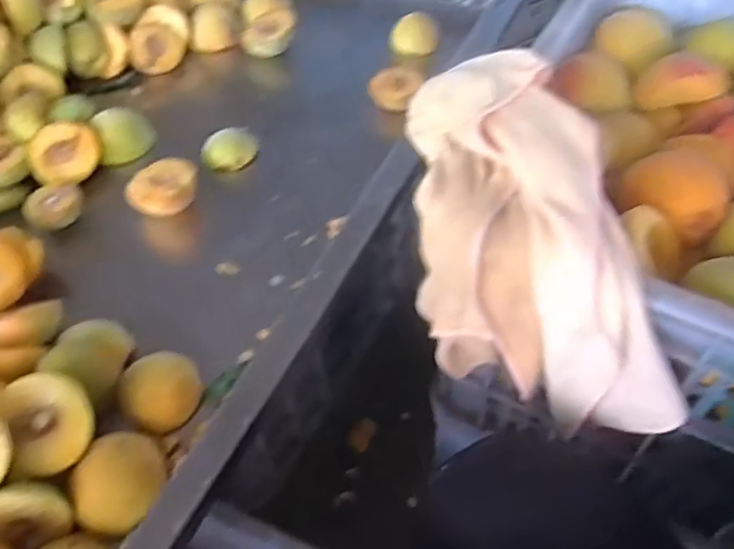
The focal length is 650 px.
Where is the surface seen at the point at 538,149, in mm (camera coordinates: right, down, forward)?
(101, -74, 386)

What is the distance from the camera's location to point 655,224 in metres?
0.411

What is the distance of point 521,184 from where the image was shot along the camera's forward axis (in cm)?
38.2

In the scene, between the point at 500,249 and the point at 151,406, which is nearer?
the point at 500,249

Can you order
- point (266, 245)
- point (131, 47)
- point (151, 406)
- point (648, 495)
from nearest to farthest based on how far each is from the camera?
point (151, 406)
point (648, 495)
point (266, 245)
point (131, 47)

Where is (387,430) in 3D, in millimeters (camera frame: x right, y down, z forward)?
(29, 217, 905)

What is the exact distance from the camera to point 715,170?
438mm

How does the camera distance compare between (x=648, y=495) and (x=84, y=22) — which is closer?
(x=648, y=495)

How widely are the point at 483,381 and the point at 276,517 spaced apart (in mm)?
462

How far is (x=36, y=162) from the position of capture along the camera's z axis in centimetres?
63.8

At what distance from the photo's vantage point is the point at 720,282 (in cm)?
38.5

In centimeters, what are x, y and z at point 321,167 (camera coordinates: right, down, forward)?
(-4.5, -10.5, 64.4)

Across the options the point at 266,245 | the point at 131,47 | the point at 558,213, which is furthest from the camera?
the point at 131,47

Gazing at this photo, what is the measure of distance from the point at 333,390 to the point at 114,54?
484mm

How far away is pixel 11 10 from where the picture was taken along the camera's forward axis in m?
0.690

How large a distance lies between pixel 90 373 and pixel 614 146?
41.7cm

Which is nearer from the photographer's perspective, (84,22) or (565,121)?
(565,121)

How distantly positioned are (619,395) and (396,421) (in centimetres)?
54.7

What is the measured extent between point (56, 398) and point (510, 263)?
31.2cm

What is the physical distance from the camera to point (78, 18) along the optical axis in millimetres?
733

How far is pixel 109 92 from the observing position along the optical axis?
746 millimetres

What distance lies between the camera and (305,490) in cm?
87.6

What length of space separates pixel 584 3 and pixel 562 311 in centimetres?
30.4
